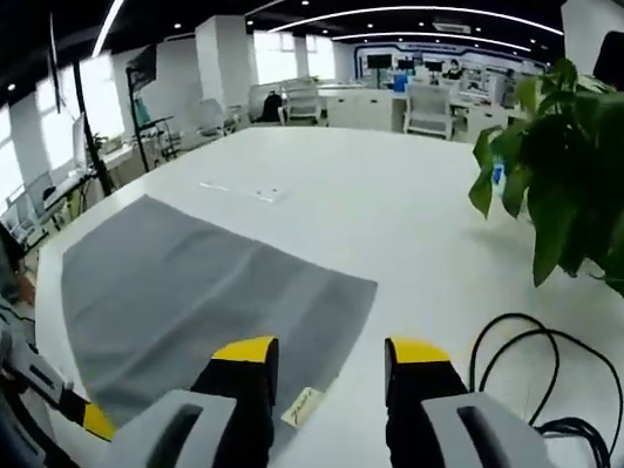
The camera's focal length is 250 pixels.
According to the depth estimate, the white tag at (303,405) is 0.176 m from the camera.
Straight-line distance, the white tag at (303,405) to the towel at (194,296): 0.199 m.
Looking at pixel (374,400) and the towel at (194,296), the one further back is the towel at (194,296).
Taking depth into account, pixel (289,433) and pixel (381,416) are 0.077 m apart.
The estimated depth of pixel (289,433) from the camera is 0.155 m.
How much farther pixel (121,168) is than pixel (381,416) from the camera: 1.694 m.
